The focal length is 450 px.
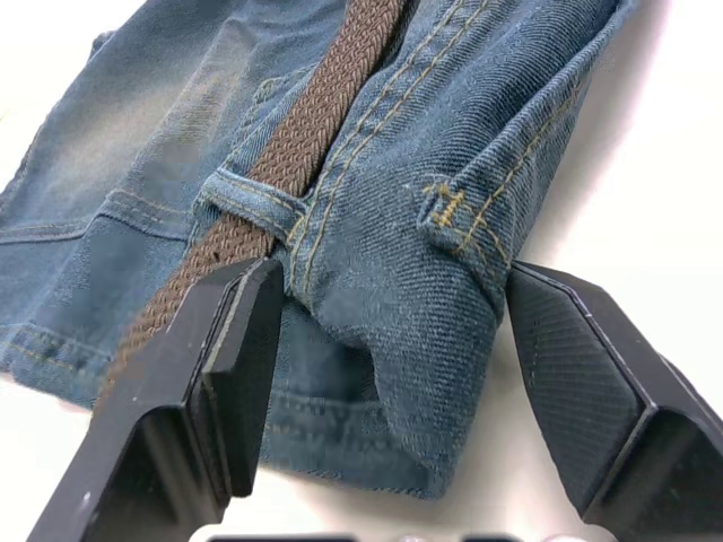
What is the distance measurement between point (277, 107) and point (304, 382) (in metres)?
0.08

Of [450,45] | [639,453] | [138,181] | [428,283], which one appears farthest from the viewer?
[138,181]

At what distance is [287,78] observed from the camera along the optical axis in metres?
0.16

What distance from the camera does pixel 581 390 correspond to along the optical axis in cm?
6.3

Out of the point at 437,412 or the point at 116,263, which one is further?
the point at 116,263

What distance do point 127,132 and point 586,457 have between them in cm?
21.0

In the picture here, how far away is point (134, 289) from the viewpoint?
0.15 m

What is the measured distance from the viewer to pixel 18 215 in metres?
0.20

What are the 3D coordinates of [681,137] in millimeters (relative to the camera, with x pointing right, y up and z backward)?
(89, 36, -121)

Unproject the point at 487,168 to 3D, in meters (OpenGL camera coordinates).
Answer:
(0.023, 0.018, -0.081)

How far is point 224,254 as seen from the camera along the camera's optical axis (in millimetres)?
119

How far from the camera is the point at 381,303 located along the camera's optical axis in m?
0.08

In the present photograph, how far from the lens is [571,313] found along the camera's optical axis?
2.62 inches

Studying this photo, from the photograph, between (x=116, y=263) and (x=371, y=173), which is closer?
(x=371, y=173)

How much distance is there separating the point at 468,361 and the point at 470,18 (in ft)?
0.30

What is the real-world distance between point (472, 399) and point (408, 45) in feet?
0.31

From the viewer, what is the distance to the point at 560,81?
9.8 centimetres

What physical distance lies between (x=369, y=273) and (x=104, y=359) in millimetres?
100

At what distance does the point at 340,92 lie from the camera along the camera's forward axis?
0.14m

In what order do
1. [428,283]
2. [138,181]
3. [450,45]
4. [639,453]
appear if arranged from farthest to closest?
[138,181]
[450,45]
[428,283]
[639,453]

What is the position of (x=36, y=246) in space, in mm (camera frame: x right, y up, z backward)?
(-131, 9, -181)

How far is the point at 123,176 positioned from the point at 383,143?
0.13 metres

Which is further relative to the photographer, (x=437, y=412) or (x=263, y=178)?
(x=263, y=178)
